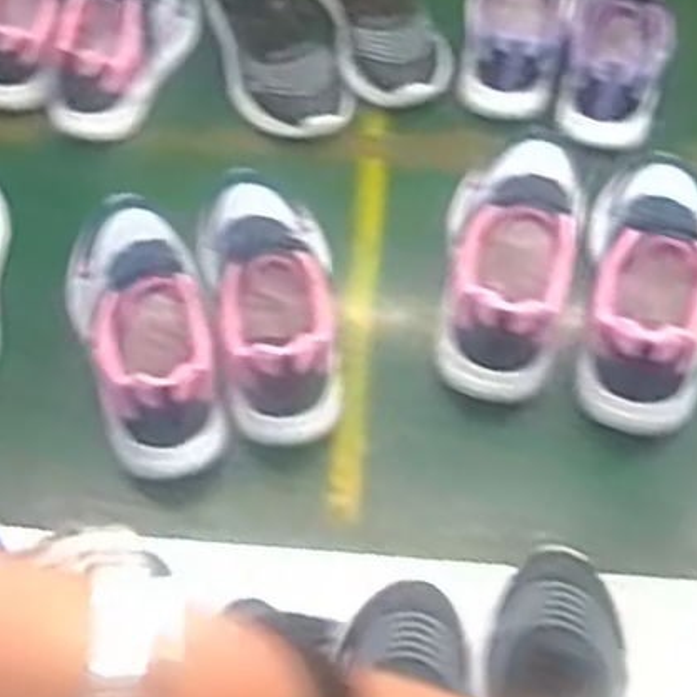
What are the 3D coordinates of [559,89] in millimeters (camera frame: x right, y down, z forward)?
(176, -217, 956)

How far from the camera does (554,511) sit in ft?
2.747

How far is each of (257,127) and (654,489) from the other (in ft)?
1.415

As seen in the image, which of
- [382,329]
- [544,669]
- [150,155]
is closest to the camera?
[544,669]

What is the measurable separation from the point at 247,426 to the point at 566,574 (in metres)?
0.236

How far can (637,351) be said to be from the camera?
0.752 meters

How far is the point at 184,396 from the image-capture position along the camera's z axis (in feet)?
2.421

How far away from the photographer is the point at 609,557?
837mm

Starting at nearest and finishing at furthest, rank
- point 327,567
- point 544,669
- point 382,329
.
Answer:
point 544,669
point 327,567
point 382,329

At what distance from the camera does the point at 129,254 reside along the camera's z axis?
2.719 feet

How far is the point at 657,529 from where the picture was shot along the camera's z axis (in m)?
0.830

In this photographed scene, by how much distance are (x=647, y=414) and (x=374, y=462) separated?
197 millimetres

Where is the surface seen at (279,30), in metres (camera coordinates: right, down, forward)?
(-0.058, -0.267, 0.944)

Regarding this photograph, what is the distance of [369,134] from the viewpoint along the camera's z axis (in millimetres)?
960

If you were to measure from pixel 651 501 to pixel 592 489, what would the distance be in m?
0.041

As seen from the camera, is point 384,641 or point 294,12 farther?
point 294,12

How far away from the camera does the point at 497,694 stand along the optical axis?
65.4cm

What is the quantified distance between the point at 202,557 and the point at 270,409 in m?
0.117

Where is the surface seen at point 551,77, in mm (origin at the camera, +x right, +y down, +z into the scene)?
(169, -227, 956)

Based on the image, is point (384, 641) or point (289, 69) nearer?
point (384, 641)

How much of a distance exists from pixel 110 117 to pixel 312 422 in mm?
339

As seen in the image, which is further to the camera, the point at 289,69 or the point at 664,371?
the point at 289,69

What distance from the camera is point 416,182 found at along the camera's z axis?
0.923m
